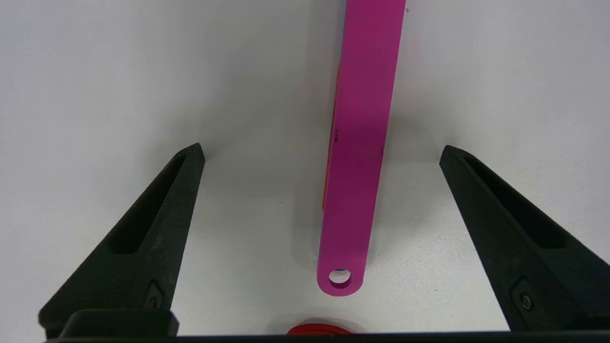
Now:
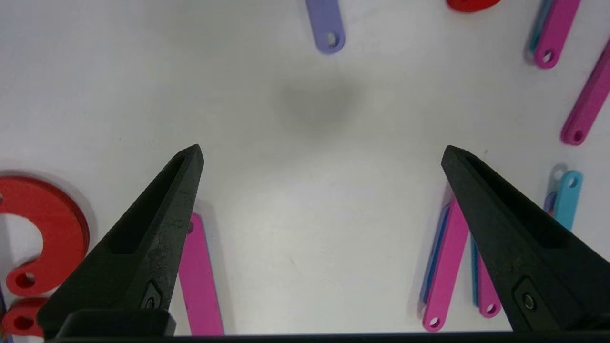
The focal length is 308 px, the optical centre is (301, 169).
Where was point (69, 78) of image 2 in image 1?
[395, 220]
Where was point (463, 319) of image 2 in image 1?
out of view
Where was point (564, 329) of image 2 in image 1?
on the gripper
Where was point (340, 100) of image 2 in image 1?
out of view
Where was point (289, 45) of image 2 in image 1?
out of view
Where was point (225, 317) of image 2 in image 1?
out of view
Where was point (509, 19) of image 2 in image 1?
out of view
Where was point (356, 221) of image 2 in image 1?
out of view
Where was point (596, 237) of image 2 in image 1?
out of view
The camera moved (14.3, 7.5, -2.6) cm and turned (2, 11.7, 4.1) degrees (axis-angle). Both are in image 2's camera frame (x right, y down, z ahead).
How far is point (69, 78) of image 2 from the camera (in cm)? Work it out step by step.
Same point in image 1: (395, 220)
Lens distortion: small
With the camera's turn undone = (395, 220) rotated by (-2, -11.7, -4.1) degrees = (333, 224)
Parallax in x = 333 - 69 = 264 px
Pixels from centre = 333 - 301 = 32 px
Depth = (focal length * move right - pixels from centre * move ahead) / parallax = (308 * 14.3 - 32 * (-2.6)) / 264 = (4404.4 - (-83.2)) / 264 = 4487.6 / 264 = 17.0 cm
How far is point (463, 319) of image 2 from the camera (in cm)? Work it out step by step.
Same point in image 1: out of view, so can't triangulate
Estimated depth: about 27.1 cm
